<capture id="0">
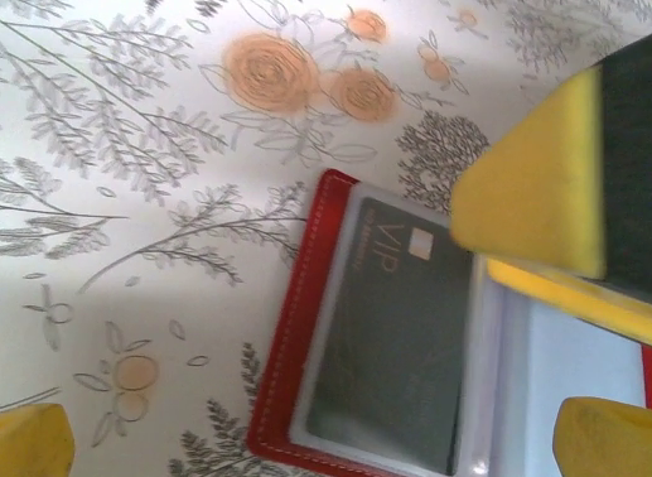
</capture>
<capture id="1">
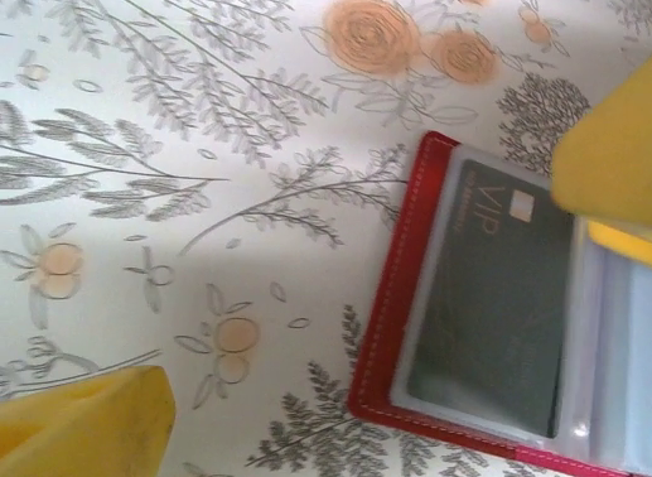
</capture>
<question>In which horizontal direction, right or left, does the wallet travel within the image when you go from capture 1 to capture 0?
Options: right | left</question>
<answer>left</answer>
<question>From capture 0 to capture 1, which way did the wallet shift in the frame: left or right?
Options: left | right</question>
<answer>right</answer>
